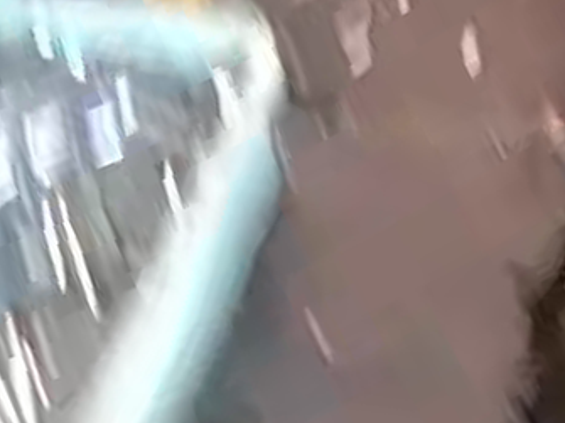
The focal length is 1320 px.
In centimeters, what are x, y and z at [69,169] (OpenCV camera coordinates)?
(-5.8, -1.2, 36.6)

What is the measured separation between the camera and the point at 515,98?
0.38 m

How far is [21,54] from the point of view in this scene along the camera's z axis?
1.223 feet

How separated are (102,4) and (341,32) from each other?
72mm

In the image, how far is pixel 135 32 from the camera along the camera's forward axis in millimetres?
370

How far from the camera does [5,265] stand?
1.181 ft

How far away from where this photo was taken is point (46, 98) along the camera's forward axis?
37.3cm

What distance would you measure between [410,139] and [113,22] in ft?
0.29

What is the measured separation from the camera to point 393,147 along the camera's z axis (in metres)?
0.37

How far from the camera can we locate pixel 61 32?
1.223 feet

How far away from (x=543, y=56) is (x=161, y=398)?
151mm

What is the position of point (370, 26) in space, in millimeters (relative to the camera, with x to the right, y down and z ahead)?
(26, -56, 397)

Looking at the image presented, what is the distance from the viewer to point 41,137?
1.216 ft

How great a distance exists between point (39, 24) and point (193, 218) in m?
0.08

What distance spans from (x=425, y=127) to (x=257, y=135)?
0.06 metres

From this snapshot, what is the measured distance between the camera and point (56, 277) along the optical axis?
359 mm

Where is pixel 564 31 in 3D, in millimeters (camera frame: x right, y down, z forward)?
(83, -53, 389)
